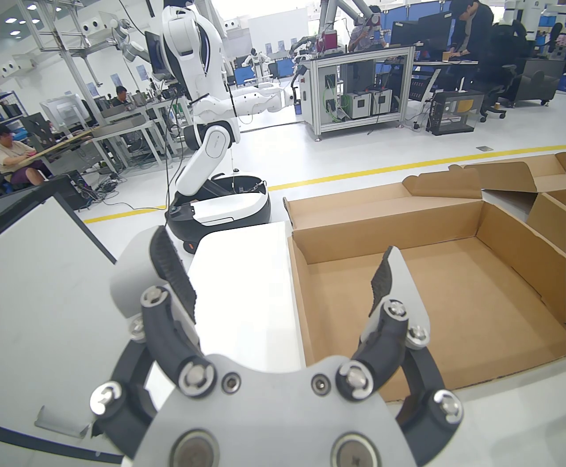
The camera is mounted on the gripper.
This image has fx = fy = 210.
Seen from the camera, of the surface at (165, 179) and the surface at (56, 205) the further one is the surface at (165, 179).
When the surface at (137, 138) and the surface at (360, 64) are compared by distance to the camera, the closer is the surface at (360, 64).
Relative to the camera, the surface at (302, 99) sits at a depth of 3.05 metres.
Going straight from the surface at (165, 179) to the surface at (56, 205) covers 2.64 metres.
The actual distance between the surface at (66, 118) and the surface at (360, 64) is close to 4.26 metres.
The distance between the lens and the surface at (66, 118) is 2.86 metres.
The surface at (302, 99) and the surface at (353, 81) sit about 0.72 metres from each other.
